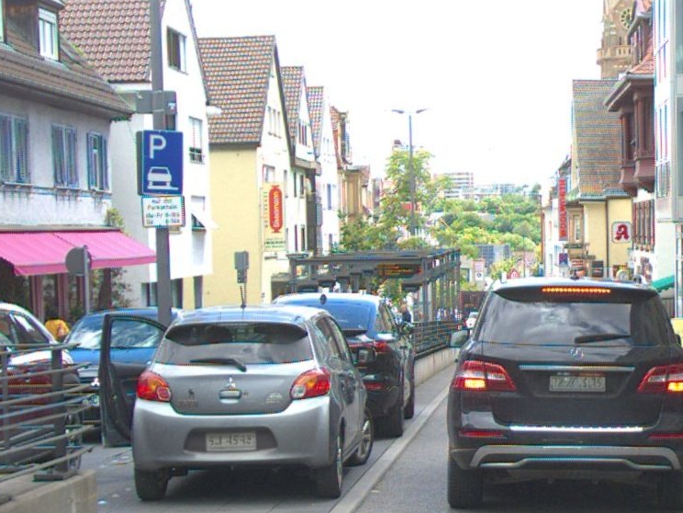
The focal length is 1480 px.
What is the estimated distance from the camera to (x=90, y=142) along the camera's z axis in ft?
141

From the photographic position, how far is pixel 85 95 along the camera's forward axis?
40.8 m

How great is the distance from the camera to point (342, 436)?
38.6 feet

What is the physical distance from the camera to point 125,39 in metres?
49.5

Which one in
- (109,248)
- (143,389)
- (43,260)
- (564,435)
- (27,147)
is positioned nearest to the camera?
(564,435)

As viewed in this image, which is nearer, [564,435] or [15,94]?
[564,435]

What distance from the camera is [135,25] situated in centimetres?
4994

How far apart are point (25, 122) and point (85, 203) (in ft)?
16.6

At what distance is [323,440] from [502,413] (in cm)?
170

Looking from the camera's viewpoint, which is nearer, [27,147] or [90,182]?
[27,147]

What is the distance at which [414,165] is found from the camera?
52018 millimetres

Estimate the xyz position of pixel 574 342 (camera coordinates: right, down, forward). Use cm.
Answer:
(165, 58, 1048)

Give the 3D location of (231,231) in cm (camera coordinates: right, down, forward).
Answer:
(-487, -108, 6835)

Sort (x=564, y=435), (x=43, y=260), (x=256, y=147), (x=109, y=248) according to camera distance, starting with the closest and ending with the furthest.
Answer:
(x=564, y=435) < (x=43, y=260) < (x=109, y=248) < (x=256, y=147)

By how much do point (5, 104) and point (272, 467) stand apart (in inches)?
1041

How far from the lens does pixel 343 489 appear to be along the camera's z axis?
11740mm

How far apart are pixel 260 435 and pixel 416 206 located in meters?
40.7

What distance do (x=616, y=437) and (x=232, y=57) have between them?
63327mm

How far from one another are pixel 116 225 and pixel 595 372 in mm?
35638

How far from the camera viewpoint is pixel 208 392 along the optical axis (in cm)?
1164

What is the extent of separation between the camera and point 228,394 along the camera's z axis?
38.0ft

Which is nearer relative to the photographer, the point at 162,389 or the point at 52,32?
the point at 162,389

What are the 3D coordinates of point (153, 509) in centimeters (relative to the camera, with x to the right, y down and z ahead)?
(-139, 181, 1135)
